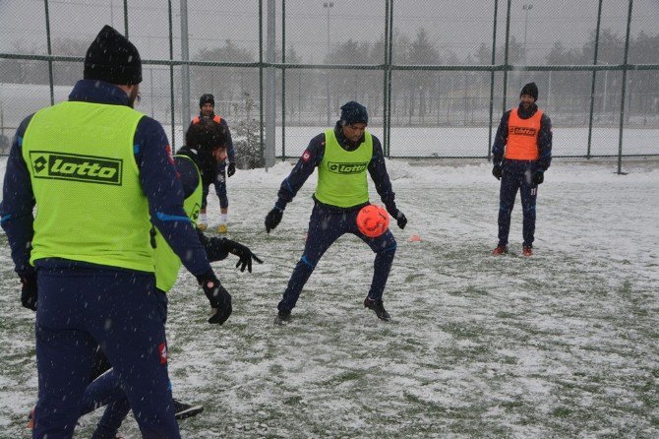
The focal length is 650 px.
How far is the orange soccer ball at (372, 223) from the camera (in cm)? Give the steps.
Opposite edges: (372, 204), (372, 238)
Actual size ≈ 29.5 cm
Size in the image = 238 − 204 = 34 px
Depth = focal length × actual size / size in the image = 650 × 29.5 / 34 = 564.0 cm
